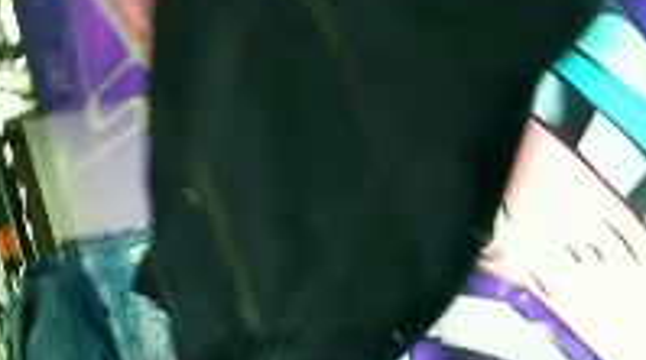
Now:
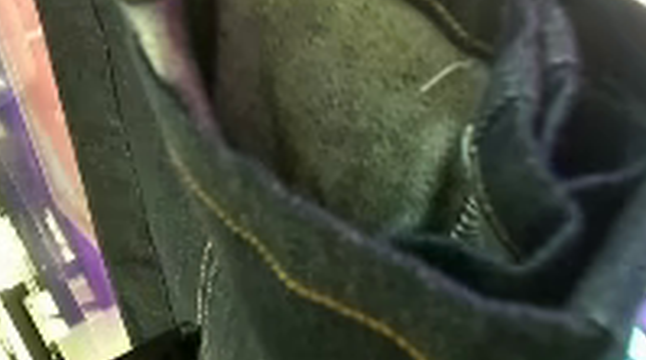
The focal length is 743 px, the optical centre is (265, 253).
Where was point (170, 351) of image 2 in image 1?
on the gripper
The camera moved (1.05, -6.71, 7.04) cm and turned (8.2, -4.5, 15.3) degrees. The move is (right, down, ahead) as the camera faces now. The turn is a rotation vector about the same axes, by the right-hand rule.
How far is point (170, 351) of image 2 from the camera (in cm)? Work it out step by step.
In image 1: it moves with the camera, so can't triangulate
Depth ≈ 14.8 cm
